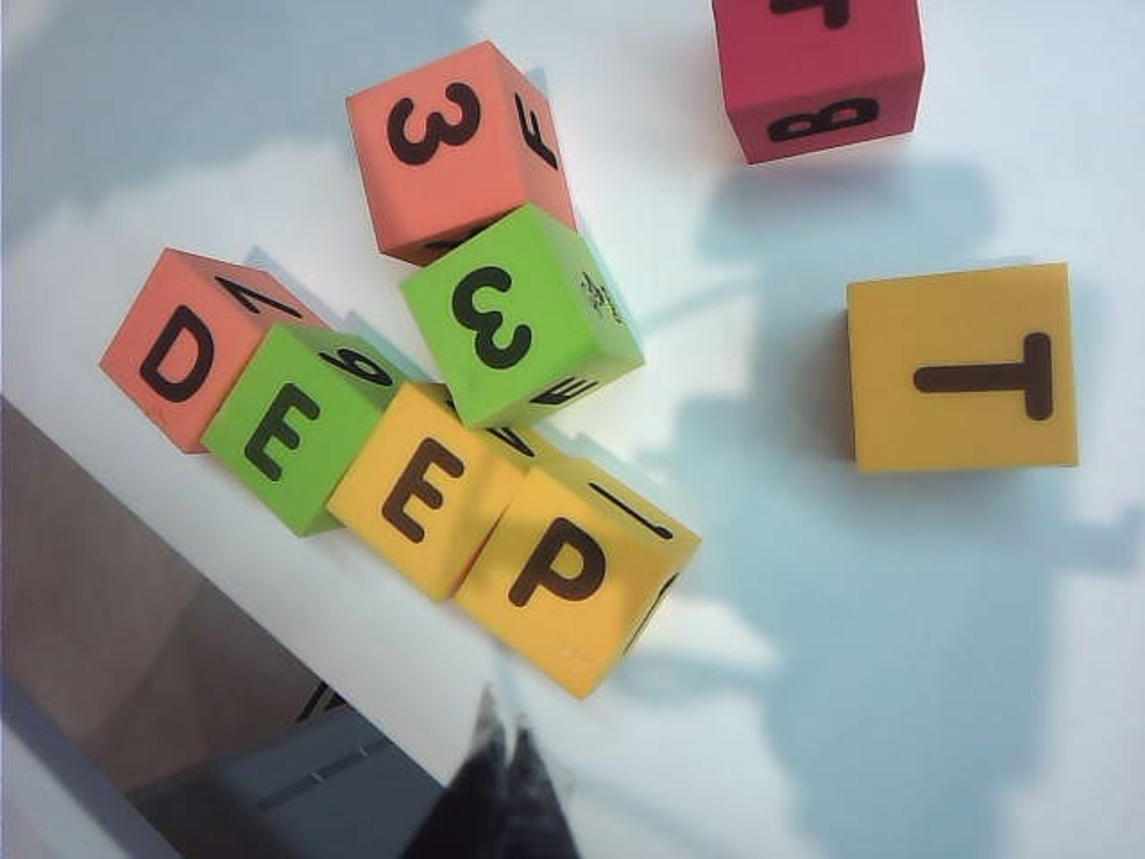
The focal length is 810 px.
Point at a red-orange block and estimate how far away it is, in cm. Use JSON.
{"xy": [201, 314], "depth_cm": 27.7}
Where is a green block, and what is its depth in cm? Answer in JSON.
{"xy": [299, 412], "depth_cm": 26.7}
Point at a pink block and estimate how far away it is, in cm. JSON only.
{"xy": [820, 72], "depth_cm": 21.3}
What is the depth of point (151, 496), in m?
0.35
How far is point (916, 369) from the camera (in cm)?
20.7
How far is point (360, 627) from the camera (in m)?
0.32
